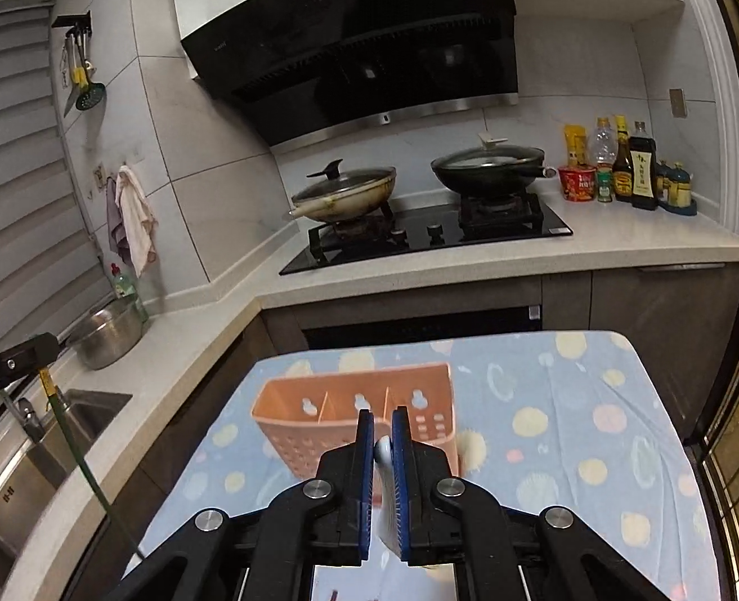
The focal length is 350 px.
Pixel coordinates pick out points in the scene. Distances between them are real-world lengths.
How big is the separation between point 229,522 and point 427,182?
125.2 cm

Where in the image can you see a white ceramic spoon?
(383,463)

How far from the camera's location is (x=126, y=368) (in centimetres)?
70.0

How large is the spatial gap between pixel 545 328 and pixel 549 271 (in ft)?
0.502

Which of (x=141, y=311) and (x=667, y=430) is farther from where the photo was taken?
(x=141, y=311)

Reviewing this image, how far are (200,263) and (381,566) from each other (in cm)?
83.7

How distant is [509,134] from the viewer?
1040mm

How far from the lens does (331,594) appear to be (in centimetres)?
24.6

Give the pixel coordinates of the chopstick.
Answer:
[78,452]

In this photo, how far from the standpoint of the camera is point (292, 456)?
32.1 cm

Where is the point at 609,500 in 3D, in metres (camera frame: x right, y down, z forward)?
(0.245, 0.198, 0.249)

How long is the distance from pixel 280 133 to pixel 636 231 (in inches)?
45.22

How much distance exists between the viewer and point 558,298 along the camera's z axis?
0.689 meters

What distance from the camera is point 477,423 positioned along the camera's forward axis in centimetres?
40.2

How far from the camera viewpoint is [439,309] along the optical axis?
30.26 inches

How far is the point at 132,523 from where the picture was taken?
0.397 m

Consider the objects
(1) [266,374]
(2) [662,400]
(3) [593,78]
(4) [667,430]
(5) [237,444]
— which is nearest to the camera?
(4) [667,430]

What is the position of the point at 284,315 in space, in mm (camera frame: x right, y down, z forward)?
(-216, 37, 873)

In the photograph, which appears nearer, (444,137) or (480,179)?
(480,179)
